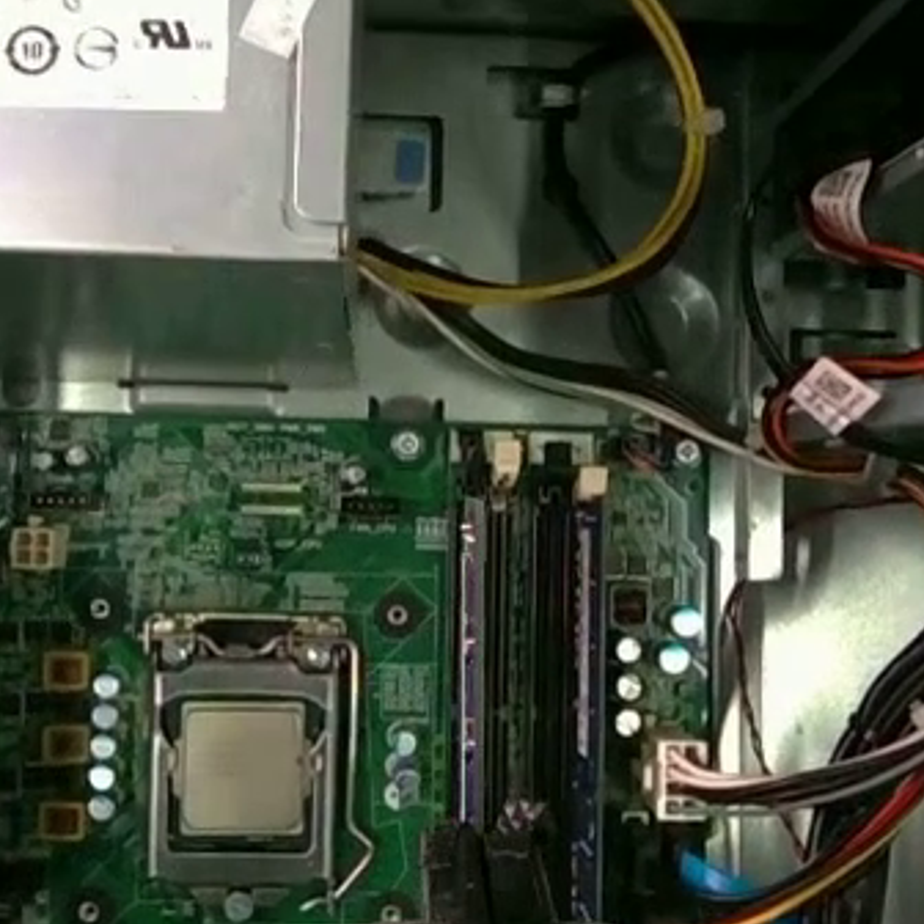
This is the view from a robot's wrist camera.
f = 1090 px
Is the CPU socket more than 86 mm in width?
Answer:
no
Where the CPU socket at pixel (248, 702) currently is, that's where the motherboard at pixel (138, 691) should go; what's the move in the camera's left/right, up/down and forward/back directions?
Answer:
right 28 mm / down 2 mm / back 3 mm
